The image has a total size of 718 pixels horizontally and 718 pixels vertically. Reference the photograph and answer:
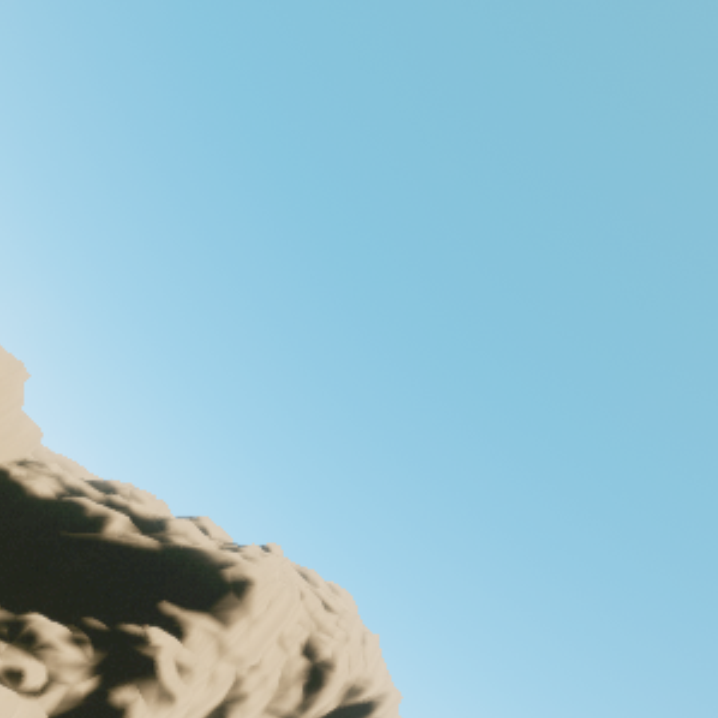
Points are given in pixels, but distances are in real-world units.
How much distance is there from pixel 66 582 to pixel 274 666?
38.7ft

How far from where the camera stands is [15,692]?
2952 cm

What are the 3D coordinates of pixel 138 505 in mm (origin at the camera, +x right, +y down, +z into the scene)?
(-12172, 8069, 40174)

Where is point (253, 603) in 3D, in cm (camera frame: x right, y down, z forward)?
(-553, 1252, 3740)

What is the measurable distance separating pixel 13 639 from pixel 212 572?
9.98 m

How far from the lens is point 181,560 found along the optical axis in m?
37.1

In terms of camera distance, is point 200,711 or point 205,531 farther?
point 205,531

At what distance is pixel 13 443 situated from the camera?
39.6 m

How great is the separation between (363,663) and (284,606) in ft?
24.5

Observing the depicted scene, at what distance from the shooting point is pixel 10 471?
38.7 metres

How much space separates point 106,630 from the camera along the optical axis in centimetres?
3300

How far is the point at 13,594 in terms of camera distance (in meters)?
33.4

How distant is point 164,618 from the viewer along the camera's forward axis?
1383 inches

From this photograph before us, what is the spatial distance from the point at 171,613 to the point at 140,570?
2.64 metres

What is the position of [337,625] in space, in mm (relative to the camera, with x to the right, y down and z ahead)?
(-1467, 15620, 43090)

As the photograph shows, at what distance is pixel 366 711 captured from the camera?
4346 centimetres

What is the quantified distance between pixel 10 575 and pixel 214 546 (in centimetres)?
1073

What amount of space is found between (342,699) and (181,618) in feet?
41.2

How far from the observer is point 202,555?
124 feet
